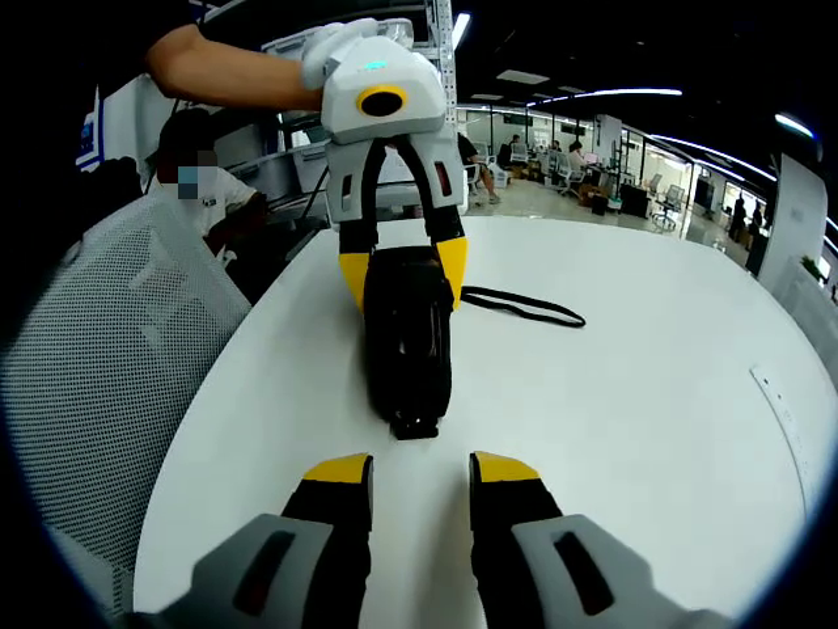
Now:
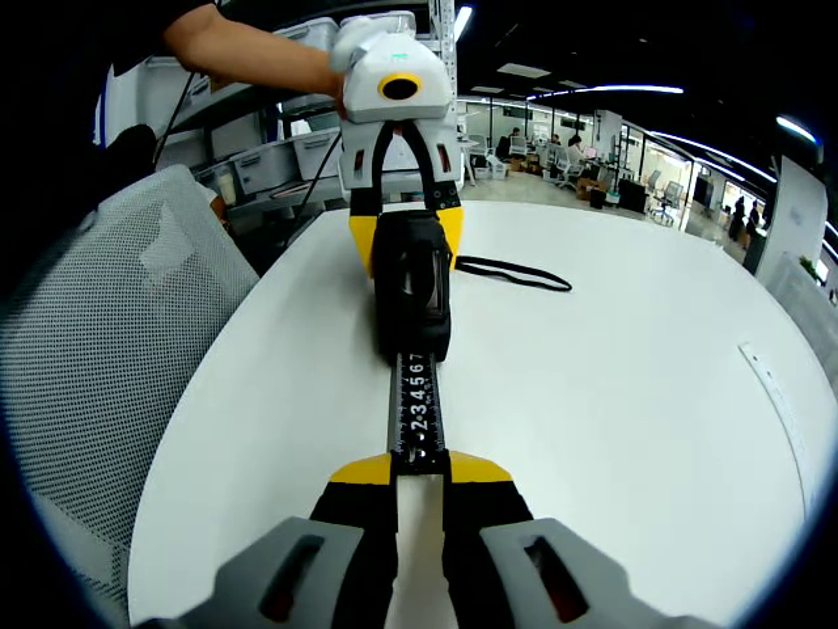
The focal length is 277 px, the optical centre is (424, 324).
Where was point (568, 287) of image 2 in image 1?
[581, 322]
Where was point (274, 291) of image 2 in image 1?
[266, 321]
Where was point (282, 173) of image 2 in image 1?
[281, 185]
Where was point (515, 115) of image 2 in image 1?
[515, 122]
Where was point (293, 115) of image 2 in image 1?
[293, 126]
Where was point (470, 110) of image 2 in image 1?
[471, 118]
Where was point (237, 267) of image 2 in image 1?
[229, 296]
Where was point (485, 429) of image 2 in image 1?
hidden
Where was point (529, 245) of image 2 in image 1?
[535, 267]
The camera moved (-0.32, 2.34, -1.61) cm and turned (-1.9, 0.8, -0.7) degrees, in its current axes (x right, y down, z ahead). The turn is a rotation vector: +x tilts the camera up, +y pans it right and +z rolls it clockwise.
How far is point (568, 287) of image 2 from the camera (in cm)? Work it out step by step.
Same point in image 1: (581, 322)
Lens distortion: too large to triangulate
Estimated depth ≈ 24.4 cm
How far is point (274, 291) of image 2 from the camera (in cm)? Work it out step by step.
Same point in image 1: (266, 321)
Lens distortion: too large to triangulate
Estimated depth ≈ 26.6 cm
